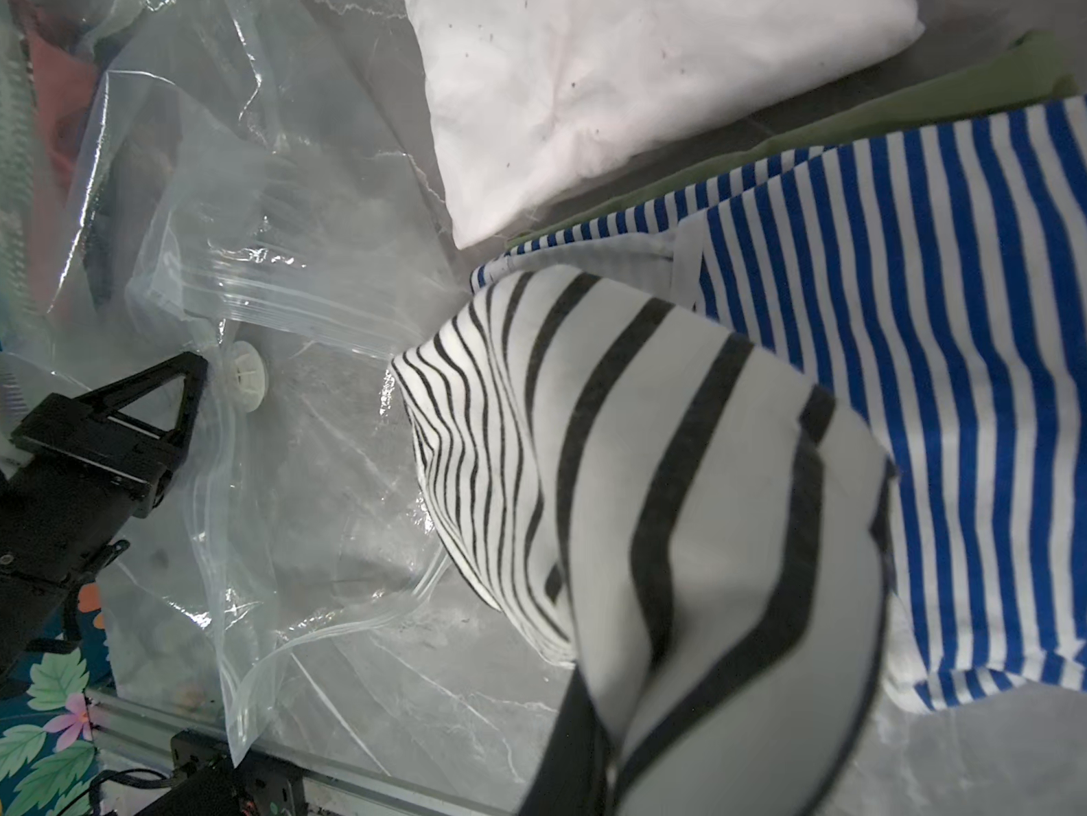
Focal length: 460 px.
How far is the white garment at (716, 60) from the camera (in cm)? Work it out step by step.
Physical span ≈ 23.8 cm
Edges: (431, 119), (917, 20)
Apparent span = sqrt((917 - 431)^2 + (119 - 20)^2) = 496 px
Distance = focal length * physical span / apparent span = 460 * 23.8 / 496 = 22.1 cm
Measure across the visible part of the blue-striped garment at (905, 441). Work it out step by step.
Physical span ≈ 19.2 cm
Edges: (850, 143), (955, 704)
Apparent span = sqrt((955 - 850)^2 + (704 - 143)^2) = 571 px
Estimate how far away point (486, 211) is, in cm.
25.8
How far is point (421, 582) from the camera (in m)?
0.32
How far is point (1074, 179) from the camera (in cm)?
12.8
